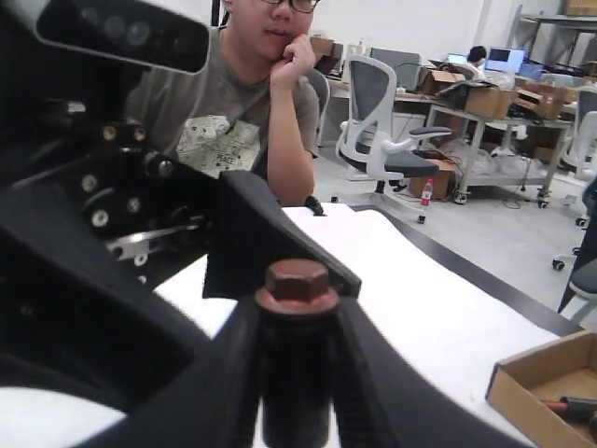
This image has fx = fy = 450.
Query: Hey, how wide's the copper hex-head bolt at (297, 289)? [cm]
Result: About 1.6 cm, judging by the image.
Query: Which is nearer to the camera, would you say: the copper hex-head bolt at (297, 289) or the cardboard box at (554, 371)?
Result: Looks like the copper hex-head bolt.
